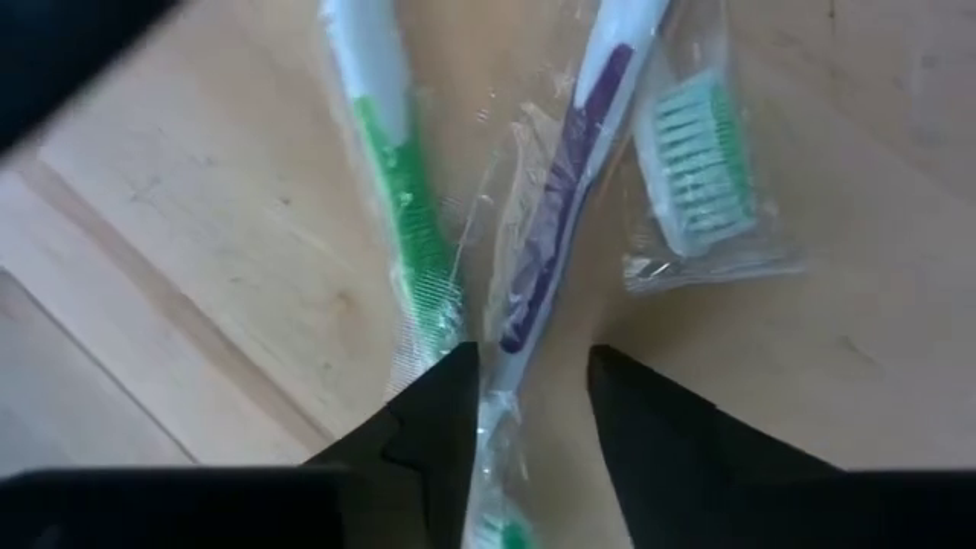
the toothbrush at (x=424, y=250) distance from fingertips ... 4 cm
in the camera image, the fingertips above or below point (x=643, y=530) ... above
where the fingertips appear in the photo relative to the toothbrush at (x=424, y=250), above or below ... below
